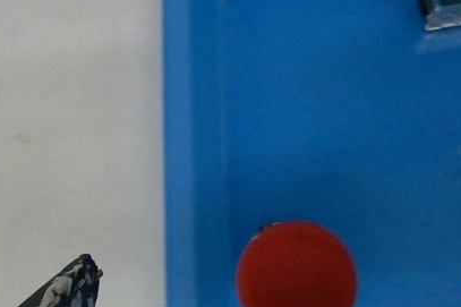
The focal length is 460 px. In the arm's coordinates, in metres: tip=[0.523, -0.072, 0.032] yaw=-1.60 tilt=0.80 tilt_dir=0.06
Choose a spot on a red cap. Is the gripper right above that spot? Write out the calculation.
Red cap: pixel (296, 281)
Where the gripper would land: (292, 270)
Error right in the image ≈ 0.001 m
Error up in the image ≈ -0.004 m
Image right, in the arm's axes = (cos(yaw), sin(yaw)) = (cos(-1.60), sin(-1.60)) = (-0.029, -1.000)
Image up, in the arm's axes = (-sin(yaw), cos(yaw)) = (1.000, -0.029)
Move = error right * image right + error up * image up = 0.001 * (-0.029, -1.000) + (-0.004) * (1.000, -0.029) = (-0.004, -0.001) m
Target = tip + move = (0.523, -0.072) + (-0.004, -0.001) = (0.519, -0.073) m
Distance to move = sqrt((-0.004)^2 + (-0.001)^2) = 0.004 m
Lined up (within 0.02 m)? 0.004 < 0.02, so yes
